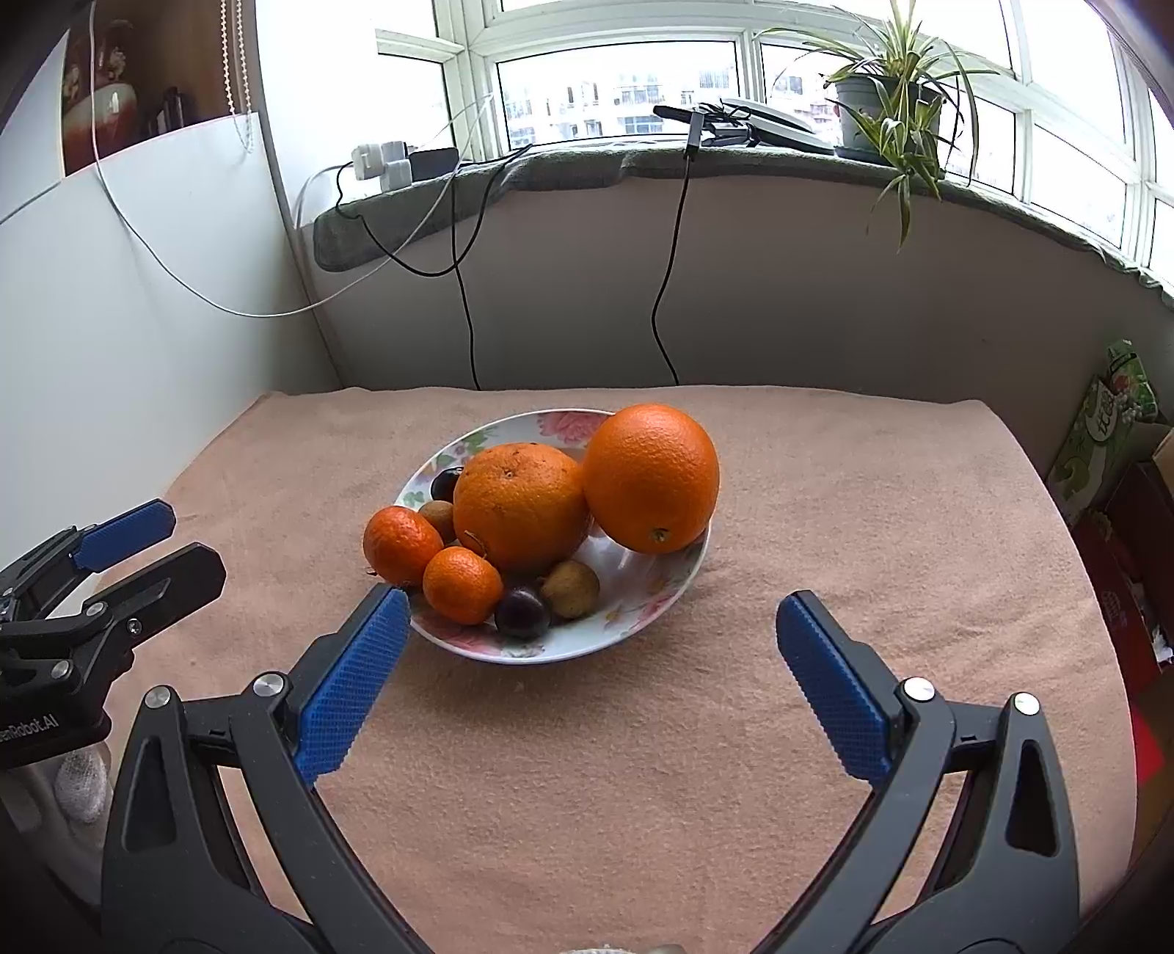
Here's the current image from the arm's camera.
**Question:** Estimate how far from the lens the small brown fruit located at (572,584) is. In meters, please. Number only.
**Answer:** 0.197

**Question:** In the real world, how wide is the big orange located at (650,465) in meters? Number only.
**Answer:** 0.060

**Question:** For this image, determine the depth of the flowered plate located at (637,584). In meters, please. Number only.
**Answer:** 0.210

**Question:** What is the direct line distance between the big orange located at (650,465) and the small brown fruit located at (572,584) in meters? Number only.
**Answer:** 0.064

